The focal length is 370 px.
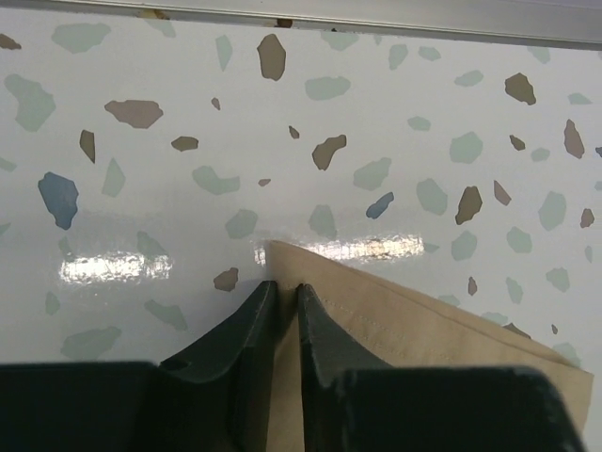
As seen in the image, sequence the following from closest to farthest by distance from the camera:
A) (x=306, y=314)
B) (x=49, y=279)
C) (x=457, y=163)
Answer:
(x=306, y=314) → (x=49, y=279) → (x=457, y=163)

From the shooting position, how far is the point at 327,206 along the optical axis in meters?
0.160

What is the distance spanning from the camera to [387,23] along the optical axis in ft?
0.587

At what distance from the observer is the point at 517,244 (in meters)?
0.180

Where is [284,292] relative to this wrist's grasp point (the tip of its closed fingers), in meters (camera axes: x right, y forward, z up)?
(-0.001, 0.003, -0.002)

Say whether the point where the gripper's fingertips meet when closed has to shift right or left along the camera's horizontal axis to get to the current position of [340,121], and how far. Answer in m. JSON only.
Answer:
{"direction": "right", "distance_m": 0.023}

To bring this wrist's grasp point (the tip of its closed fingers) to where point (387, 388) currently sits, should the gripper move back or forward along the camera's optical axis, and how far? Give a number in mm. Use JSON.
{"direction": "back", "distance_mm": 116}

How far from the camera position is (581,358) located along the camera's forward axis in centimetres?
18.5

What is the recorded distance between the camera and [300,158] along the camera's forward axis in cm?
15.8

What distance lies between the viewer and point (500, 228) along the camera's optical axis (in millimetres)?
179

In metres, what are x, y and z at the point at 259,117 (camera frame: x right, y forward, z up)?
(-0.020, 0.155, 0.047)

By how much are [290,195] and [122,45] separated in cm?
8.9

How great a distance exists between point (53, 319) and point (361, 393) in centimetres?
14.4

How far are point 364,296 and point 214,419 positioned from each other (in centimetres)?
11.4

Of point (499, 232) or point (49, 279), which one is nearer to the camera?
point (49, 279)

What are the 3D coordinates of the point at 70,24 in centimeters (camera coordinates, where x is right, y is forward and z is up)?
(-9.2, 14.1, 7.9)

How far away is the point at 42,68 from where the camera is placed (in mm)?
138

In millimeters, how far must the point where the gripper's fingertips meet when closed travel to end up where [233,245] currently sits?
28

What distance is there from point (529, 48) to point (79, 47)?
21.0cm

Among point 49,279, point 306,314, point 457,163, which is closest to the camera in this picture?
point 306,314

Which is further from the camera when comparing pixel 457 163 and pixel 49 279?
pixel 457 163

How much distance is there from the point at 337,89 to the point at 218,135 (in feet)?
0.186

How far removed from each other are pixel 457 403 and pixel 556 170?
0.657 ft

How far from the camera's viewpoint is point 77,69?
14.1cm

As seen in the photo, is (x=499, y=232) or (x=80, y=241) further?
(x=499, y=232)

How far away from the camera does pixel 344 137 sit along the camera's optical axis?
6.42 inches

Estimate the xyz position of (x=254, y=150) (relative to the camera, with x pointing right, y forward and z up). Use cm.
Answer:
(-2.2, 15.4, 3.3)
